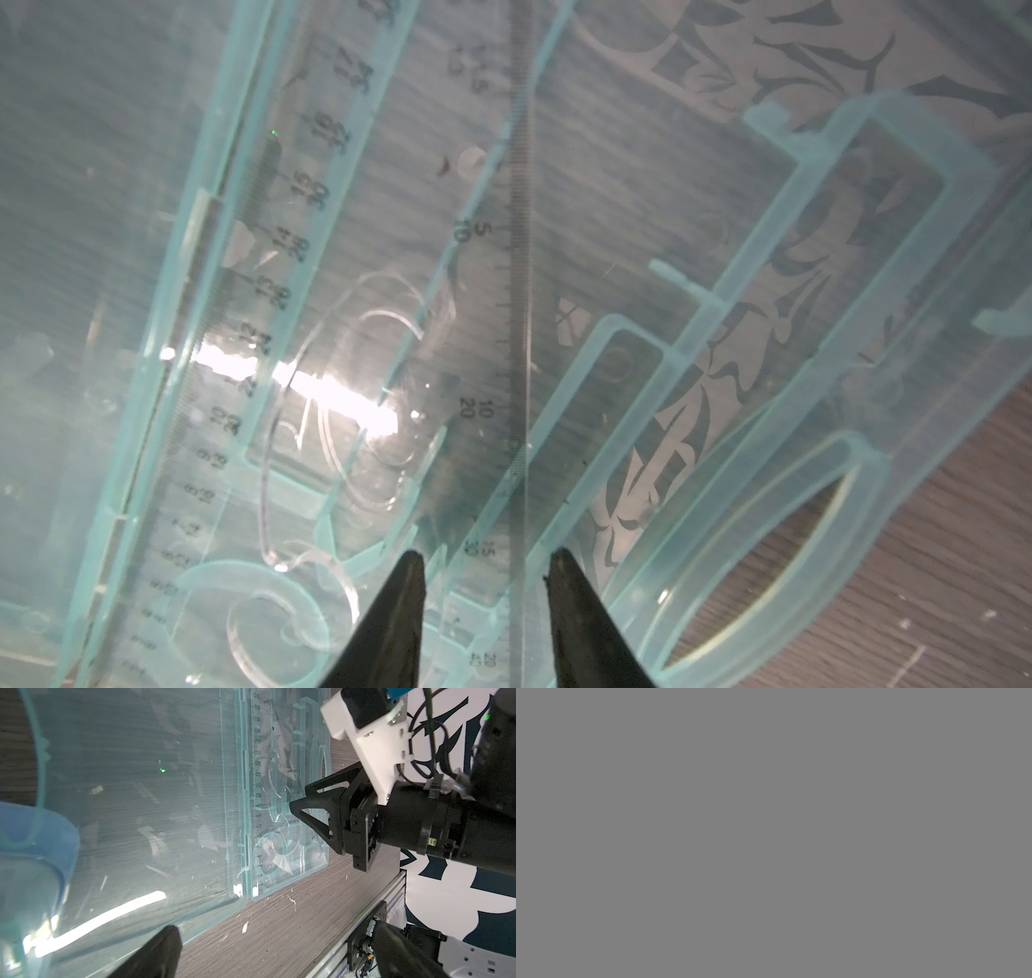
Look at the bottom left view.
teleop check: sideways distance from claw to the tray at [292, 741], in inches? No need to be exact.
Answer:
right by 1
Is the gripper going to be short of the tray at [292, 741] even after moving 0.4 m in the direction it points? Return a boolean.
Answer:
false
